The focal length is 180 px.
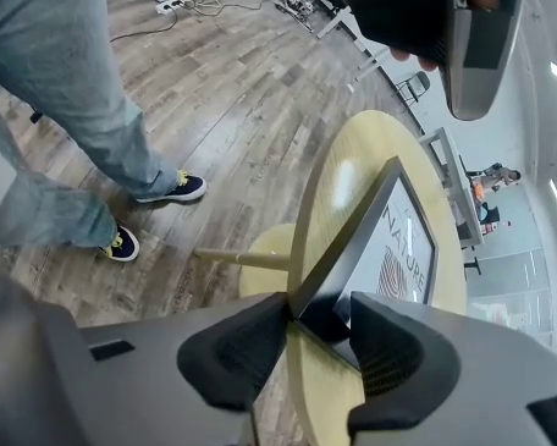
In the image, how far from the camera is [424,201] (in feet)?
0.823

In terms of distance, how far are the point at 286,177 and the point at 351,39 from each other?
11.783 ft

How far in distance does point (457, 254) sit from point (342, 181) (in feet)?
1.588

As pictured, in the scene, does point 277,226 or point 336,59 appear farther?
point 336,59

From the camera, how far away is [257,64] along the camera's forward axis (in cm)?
104.9

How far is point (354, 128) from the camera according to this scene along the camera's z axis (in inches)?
6.50

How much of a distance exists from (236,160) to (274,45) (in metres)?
1.217

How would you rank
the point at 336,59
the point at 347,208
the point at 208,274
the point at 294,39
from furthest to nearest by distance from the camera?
the point at 336,59 → the point at 294,39 → the point at 208,274 → the point at 347,208

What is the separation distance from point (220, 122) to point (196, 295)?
0.792 metres

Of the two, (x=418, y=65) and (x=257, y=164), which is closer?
(x=257, y=164)

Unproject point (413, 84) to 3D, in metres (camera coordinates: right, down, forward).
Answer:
(2.659, -2.840, 2.503)

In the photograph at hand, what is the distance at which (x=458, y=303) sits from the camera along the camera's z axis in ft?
0.985

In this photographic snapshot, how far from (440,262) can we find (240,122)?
1041mm

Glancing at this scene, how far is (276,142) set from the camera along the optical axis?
1032 mm

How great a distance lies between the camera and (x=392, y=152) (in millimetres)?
210

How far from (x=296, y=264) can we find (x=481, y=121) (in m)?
5.501

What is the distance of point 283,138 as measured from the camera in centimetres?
106.8

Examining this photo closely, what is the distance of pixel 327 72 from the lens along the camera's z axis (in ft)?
5.018

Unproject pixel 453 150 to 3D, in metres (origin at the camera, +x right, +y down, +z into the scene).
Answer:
(0.955, -0.386, 0.684)

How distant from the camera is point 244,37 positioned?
1.024m

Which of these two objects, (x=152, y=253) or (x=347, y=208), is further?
(x=152, y=253)

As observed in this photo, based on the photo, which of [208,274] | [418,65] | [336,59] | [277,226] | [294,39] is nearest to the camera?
[208,274]

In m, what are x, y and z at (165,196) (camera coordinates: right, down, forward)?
(-0.436, -0.093, 0.679)
